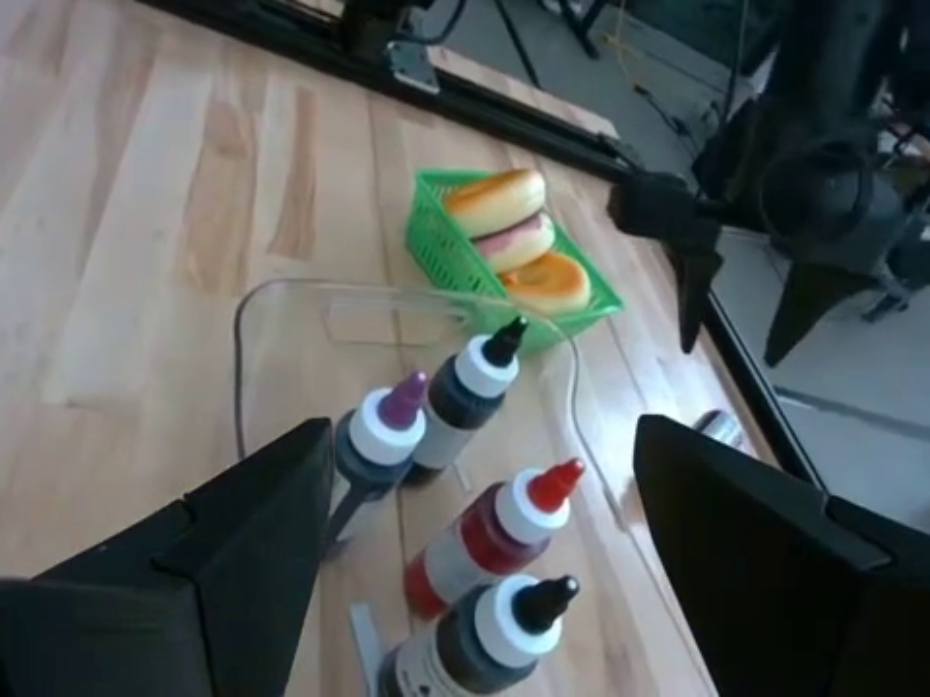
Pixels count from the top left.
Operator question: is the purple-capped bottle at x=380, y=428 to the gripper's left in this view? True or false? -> true
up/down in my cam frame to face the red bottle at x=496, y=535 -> down
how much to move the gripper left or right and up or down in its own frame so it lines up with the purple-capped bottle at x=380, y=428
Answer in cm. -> left 3.3 cm / down 5.9 cm
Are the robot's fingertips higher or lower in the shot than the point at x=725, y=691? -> higher
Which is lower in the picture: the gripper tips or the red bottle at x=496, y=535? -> the red bottle at x=496, y=535
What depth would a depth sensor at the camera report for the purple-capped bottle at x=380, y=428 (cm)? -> approx. 23.9 cm
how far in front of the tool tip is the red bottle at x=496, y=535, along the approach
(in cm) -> approx. 11.5 cm
